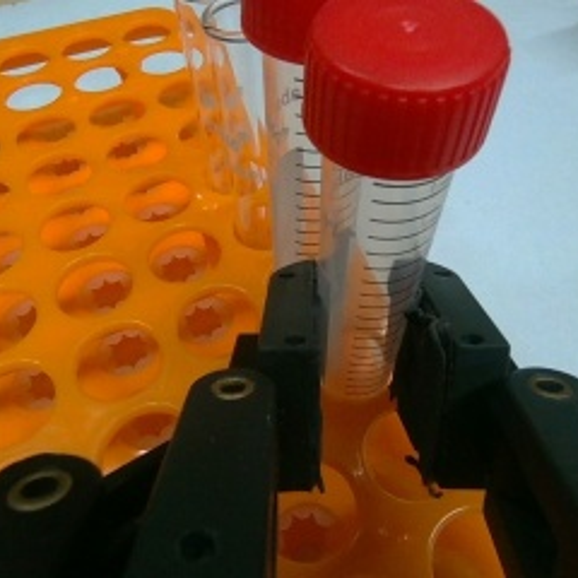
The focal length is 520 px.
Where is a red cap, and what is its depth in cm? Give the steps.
Position in the image: (408, 56)
Edges: (307, 90), (499, 90)
Size in pixels = 499 - 307 = 192 px
Actual size ~ 1.7 cm
Distance from the camera = focal length * actual size / size in pixels = 520 * 1.7 / 192 = 4.6 cm
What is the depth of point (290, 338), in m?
0.077
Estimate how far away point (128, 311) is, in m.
0.120
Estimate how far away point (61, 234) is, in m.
0.136
